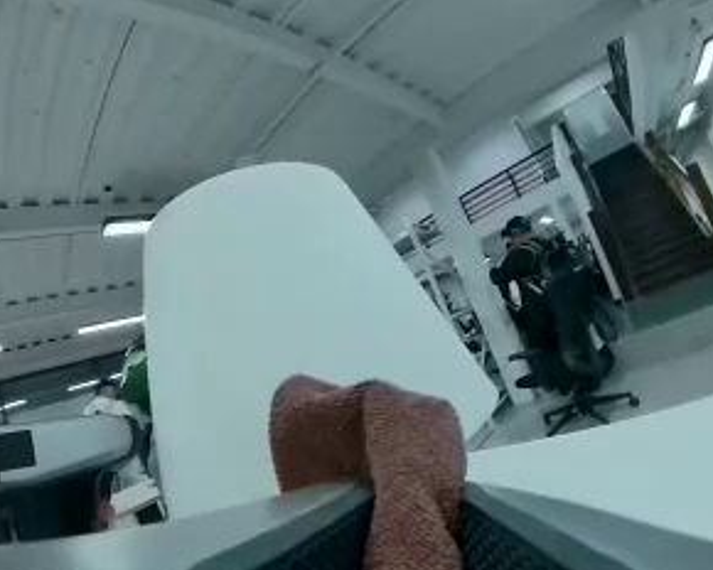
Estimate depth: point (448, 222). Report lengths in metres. 3.421 m
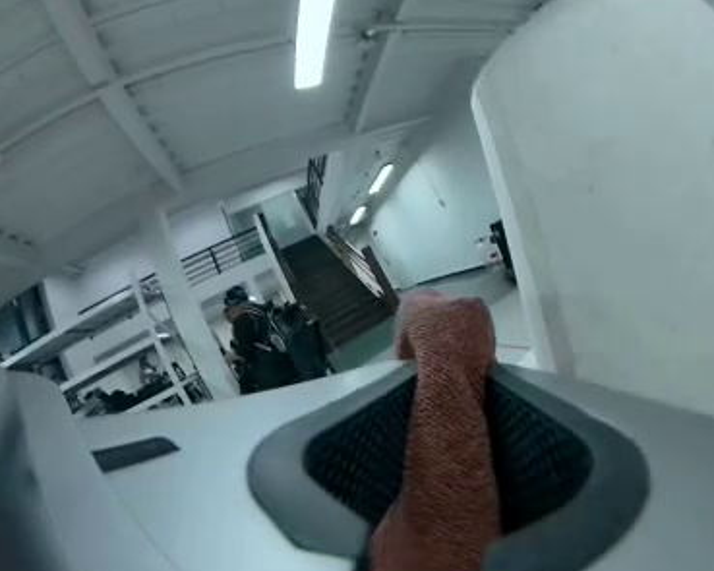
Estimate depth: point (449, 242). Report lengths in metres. 4.610 m
